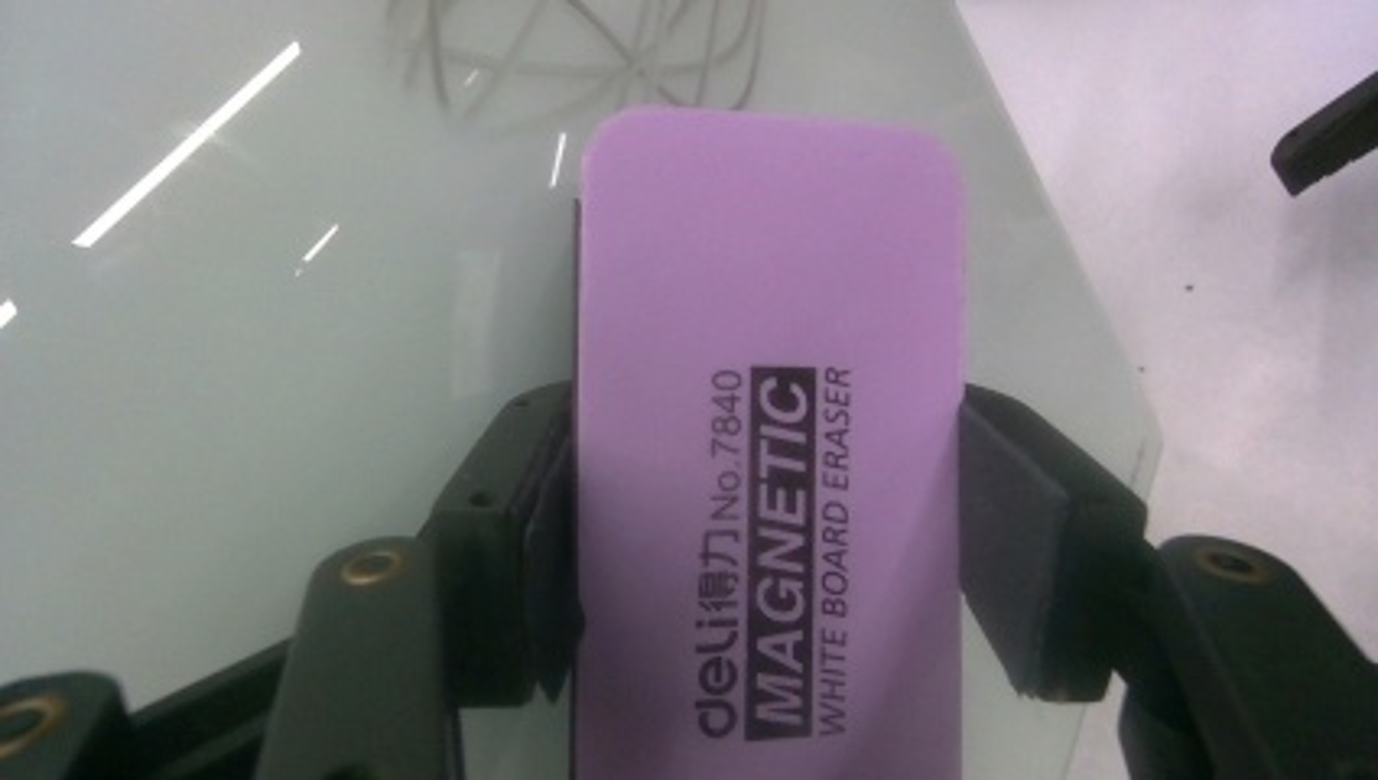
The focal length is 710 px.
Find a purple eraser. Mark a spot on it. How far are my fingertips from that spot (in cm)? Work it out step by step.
Where the fingertips would meet: at (753, 430), depth ≈ 11.2 cm
Purple eraser: at (768, 667), depth ≈ 7.7 cm
Forward = object depth - fingertip depth = 7.7 - 11.2 = -3.5 cm
Right of the fingertips ≈ -0.2 cm
Down from the fingertips ≈ 2.4 cm
Distance = √(forward² + right² + down²) = √((-3.5)² + (-0.2)² + 2.4²) = 4.2 cm
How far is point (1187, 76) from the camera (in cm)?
36.2
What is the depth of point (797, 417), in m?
0.079
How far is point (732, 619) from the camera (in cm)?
7.6
